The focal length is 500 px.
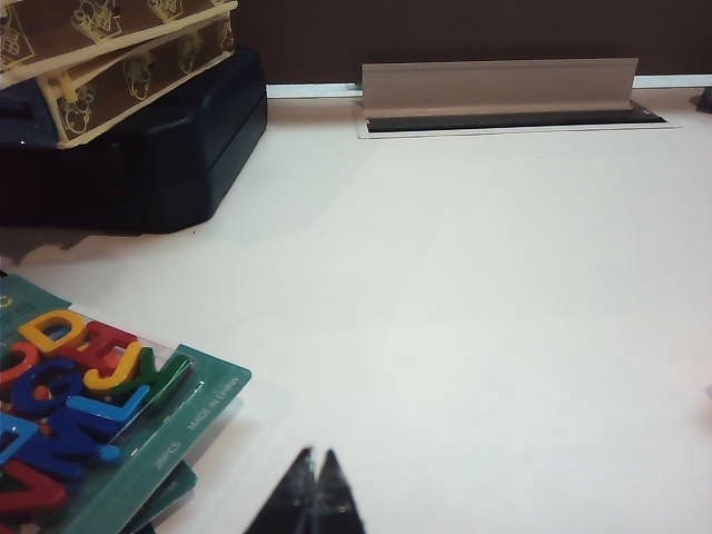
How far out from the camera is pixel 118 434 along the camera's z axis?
0.22 m

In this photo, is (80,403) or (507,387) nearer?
(80,403)

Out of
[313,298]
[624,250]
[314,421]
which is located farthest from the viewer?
[624,250]

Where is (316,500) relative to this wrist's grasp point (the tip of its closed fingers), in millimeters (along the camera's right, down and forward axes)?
(-13, 69, 139)

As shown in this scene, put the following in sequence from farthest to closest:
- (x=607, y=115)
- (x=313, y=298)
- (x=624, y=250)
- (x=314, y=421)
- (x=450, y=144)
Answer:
1. (x=607, y=115)
2. (x=450, y=144)
3. (x=624, y=250)
4. (x=313, y=298)
5. (x=314, y=421)

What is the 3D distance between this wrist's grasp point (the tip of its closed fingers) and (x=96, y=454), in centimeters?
16.3

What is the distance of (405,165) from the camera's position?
0.53 metres

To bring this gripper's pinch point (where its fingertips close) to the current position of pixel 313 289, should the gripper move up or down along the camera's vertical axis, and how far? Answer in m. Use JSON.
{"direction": "up", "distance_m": 0.023}

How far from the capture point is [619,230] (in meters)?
0.42

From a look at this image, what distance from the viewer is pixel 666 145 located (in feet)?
1.89

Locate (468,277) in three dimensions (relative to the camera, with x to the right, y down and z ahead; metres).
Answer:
(0.076, 0.007, 0.372)

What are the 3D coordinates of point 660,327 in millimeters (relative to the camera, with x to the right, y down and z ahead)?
(191, 38, 328)

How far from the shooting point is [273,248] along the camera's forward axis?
40.6 cm

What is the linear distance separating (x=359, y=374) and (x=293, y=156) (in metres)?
0.33

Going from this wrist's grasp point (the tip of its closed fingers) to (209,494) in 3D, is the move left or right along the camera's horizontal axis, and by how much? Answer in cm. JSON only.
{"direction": "left", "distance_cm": 6.3}

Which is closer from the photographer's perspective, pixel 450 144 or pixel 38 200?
pixel 38 200

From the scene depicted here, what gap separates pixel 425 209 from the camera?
0.46 meters

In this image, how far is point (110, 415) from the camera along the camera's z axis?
0.22 meters

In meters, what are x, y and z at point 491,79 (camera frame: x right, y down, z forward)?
(0.166, -0.250, 0.672)

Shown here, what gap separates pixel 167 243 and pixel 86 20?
165 millimetres

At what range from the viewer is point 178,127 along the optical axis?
0.39 metres

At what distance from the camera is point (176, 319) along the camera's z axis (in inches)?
13.23

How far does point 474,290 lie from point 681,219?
0.722 ft

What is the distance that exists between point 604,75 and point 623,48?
61mm

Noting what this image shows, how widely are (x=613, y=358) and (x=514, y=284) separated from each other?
85 mm

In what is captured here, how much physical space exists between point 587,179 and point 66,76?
453 mm

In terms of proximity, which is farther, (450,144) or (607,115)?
(607,115)
